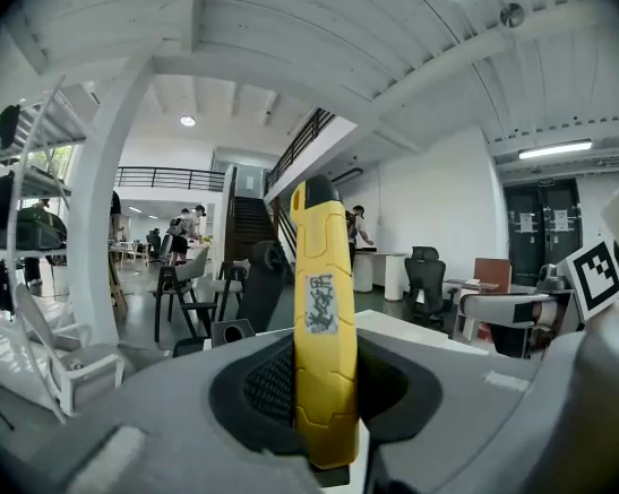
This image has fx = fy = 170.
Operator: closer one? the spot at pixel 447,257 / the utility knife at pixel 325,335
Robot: the utility knife at pixel 325,335
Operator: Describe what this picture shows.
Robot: A wide-angle view shows a yellow tool with a dark tip held upright in a gripper, with chairs, tables, a staircase and a few people in a large white-walled room behind it.
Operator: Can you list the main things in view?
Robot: Yellow tool, gripper, chairs, tables, staircase, railings, people, shelf, dark doors, ceiling lights
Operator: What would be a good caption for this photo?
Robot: A gripper holds a yellow tool in a bright, open workspace.
